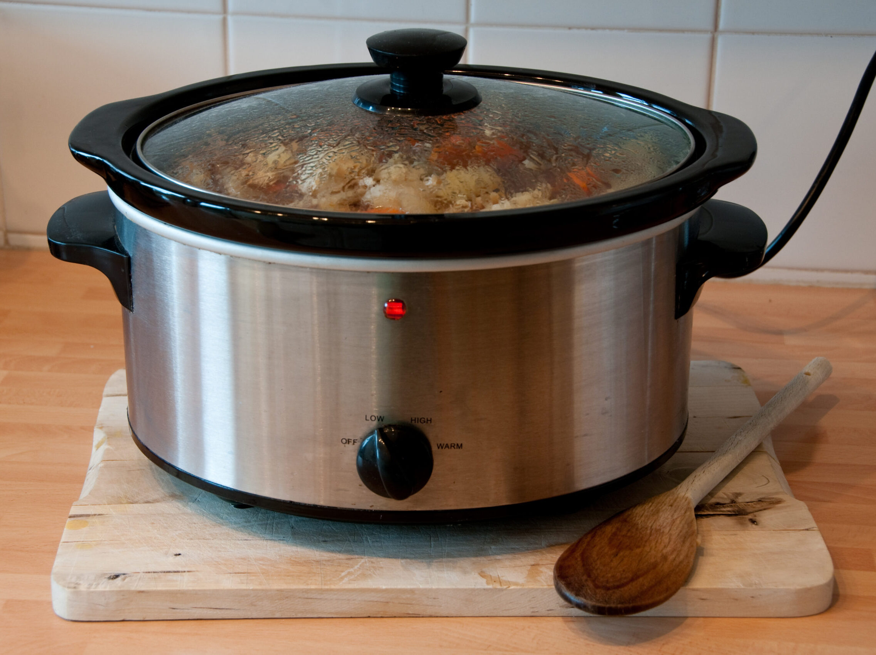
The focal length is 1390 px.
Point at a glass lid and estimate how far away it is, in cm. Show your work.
Pixel: (413, 139)
Edges: (137, 143), (689, 139)
Apparent span = √((689 - 137)² + (143 - 139)²) = 552 px
Physical span ≈ 31.8 cm
Distance from the camera = focal length × physical span / apparent span = 1390 × 31.8 / 552 = 80.1 cm
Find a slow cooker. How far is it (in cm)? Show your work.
Pixel: (411, 277)
Edges: (59, 256), (763, 256)
Apparent span = 763 - 59 = 704 px
Physical span ≈ 38.8 cm
Distance from the camera = focal length × physical span / apparent span = 1390 × 38.8 / 704 = 76.6 cm
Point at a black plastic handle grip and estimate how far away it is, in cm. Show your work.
Pixel: (416, 74)
Edges: (360, 85), (477, 89)
Apparent span = √((477 - 360)² + (89 - 85)²) = 117 px
Physical span ≈ 6.8 cm
Distance from the camera = focal length × physical span / apparent span = 1390 × 6.8 / 117 = 80.8 cm
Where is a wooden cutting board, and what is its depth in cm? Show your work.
Pixel: (420, 566)
Edges: (57, 556), (819, 535)
Apparent span = √((819 - 57)² + (556 - 535)²) = 762 px
Physical span ≈ 44.0 cm
Distance from the camera = focal length × physical span / apparent span = 1390 × 44.0 / 762 = 80.3 cm
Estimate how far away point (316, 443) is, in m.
0.76
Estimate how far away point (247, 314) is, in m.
0.74
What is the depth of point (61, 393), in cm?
101.9
